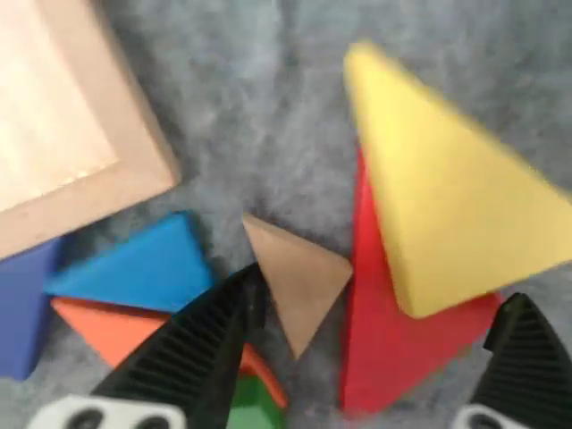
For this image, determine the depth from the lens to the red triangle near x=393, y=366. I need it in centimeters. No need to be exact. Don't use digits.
Thirteen centimetres.
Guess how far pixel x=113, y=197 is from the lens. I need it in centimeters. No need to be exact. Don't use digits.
Ten centimetres.
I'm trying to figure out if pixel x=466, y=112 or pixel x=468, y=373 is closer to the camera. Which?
Pixel x=466, y=112.
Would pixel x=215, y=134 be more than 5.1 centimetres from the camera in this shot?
Yes.
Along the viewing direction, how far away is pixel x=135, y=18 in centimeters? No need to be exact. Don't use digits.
Nine centimetres.
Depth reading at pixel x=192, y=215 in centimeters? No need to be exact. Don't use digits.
Eleven centimetres.
